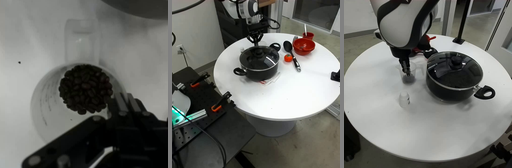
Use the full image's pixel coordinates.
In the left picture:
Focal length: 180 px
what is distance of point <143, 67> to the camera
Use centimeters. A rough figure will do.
About 22 centimeters.

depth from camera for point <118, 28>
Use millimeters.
About 216 millimeters.

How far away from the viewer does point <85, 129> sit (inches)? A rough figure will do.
About 4 inches.

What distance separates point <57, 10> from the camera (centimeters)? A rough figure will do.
About 22 centimeters.

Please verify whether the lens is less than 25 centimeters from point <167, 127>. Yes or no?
Yes.

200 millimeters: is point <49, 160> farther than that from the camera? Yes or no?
No.

